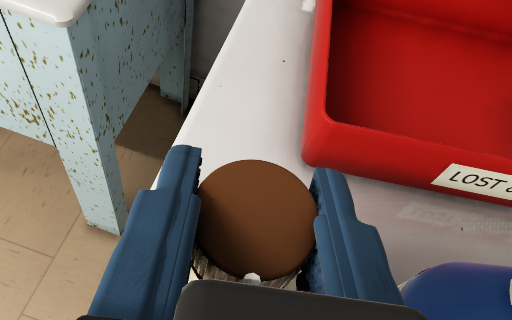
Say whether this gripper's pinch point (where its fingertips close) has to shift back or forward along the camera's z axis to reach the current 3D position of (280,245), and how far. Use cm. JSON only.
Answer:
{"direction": "back", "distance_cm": 3.0}

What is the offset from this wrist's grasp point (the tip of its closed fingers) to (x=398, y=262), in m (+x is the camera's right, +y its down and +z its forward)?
(0.114, 0.070, 0.204)

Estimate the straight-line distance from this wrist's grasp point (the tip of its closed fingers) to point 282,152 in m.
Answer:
0.240

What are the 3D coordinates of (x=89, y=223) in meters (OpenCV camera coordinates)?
(-0.459, 0.175, 1.264)

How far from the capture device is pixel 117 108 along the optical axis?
914mm

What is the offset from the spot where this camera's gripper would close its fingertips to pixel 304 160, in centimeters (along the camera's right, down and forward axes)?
(4.2, -1.0, 22.8)

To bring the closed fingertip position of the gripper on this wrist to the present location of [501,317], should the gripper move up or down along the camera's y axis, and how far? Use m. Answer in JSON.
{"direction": "down", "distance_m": 0.049}

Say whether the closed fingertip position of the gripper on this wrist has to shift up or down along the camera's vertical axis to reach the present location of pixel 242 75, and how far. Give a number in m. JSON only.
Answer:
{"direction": "up", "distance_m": 0.090}

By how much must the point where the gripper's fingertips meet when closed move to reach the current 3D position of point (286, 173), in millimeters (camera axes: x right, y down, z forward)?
(11, -7, -18)

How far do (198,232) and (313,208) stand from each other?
3.5cm

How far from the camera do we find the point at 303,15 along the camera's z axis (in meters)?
0.487

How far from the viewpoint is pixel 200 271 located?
13.6 centimetres

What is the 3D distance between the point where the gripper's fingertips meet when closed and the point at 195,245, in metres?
0.035

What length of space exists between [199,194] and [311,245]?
35 mm

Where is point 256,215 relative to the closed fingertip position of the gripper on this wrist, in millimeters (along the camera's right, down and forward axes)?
(2, 5, -27)

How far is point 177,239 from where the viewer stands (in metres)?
0.108

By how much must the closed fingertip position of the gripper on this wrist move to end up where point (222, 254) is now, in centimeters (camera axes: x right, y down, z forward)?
(-0.8, 1.5, -3.4)

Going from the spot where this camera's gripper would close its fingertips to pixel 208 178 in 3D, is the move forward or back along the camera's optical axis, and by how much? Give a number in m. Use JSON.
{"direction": "back", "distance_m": 0.023}

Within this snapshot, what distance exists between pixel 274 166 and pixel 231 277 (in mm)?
36

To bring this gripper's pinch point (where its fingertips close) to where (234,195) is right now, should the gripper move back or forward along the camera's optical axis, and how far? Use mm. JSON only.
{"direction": "back", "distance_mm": 25}
